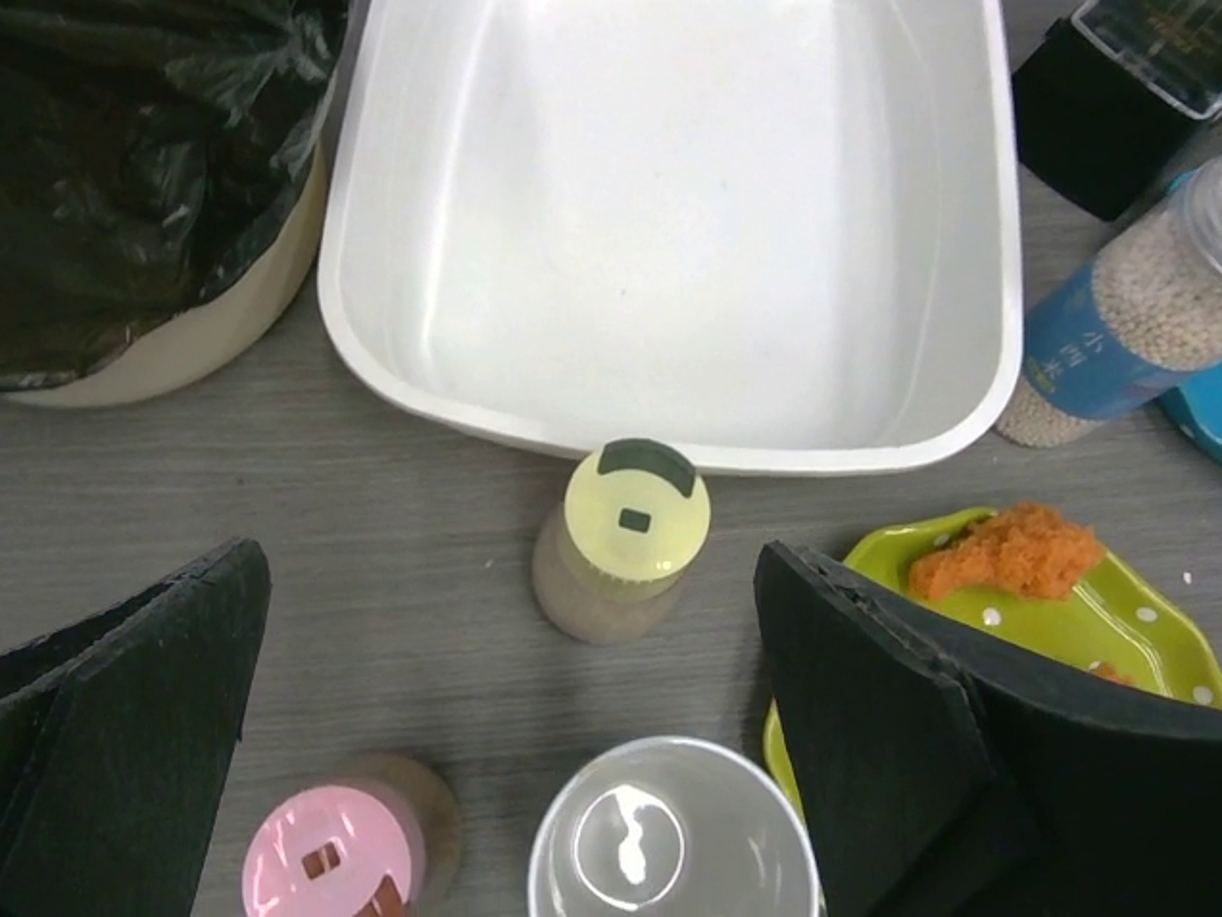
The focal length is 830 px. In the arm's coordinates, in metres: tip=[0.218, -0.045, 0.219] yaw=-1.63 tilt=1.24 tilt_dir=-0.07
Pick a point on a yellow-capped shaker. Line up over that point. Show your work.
Yellow-capped shaker: pixel (627, 527)
Going straight down, the gripper lands at: (515, 682)
Offset right in the image ≈ 0.034 m
Offset up in the image ≈ 0.036 m
Image right, in the arm's axes = (cos(yaw), sin(yaw)) = (cos(-1.63), sin(-1.63)) = (-0.059, -0.998)
Image up, in the arm's axes = (-sin(yaw), cos(yaw)) = (0.998, -0.059)
Move = offset right * image right + offset up * image up = 0.034 * (-0.059, -0.998) + 0.036 * (0.998, -0.059) = (0.034, -0.036) m
Target = tip + move = (0.218, -0.045) + (0.034, -0.036) = (0.252, -0.081) m
Length of the move = sqrt(0.034^2 + (-0.036)^2) = 0.050 m
Lined up before moving (within 0.02 m)? 0.050 >= 0.02, so no
